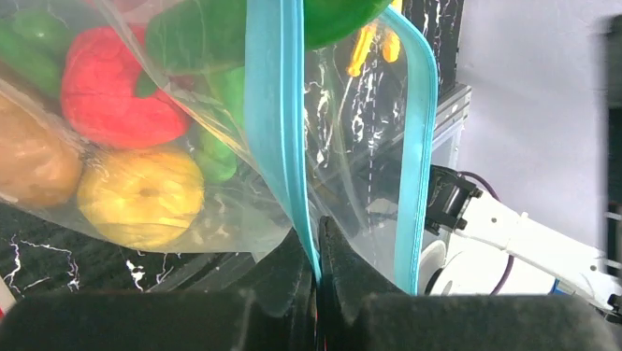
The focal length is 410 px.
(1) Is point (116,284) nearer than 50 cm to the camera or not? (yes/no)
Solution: Yes
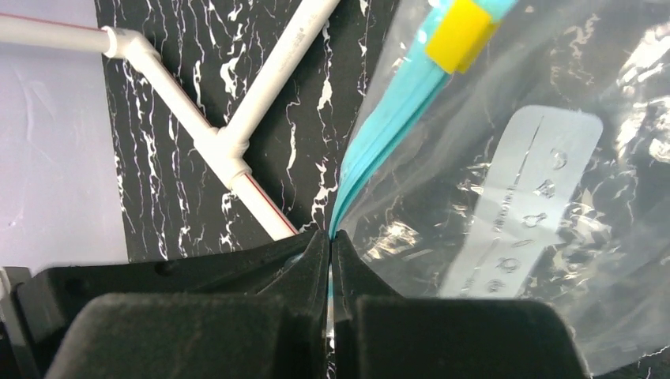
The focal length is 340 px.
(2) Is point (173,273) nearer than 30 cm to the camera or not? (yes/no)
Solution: Yes
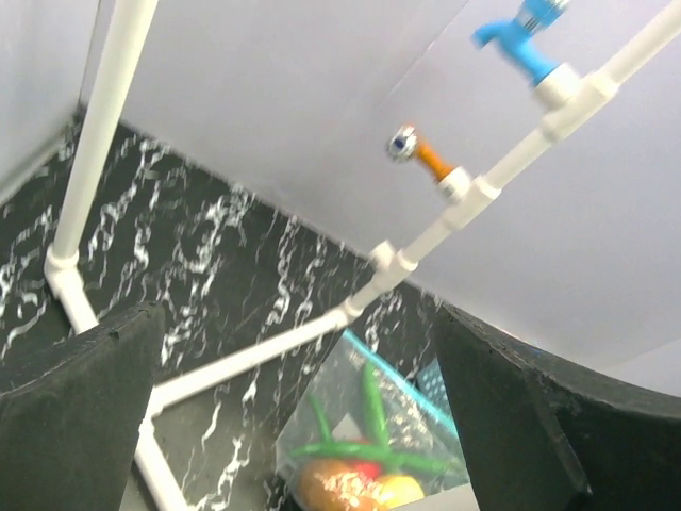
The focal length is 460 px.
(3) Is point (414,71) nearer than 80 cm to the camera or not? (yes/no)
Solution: Yes
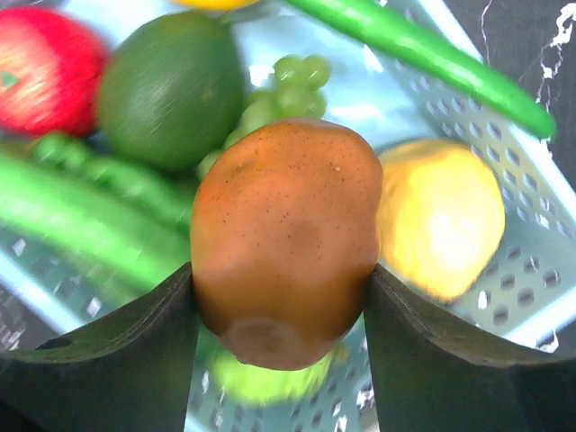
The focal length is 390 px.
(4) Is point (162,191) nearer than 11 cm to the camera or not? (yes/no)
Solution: No
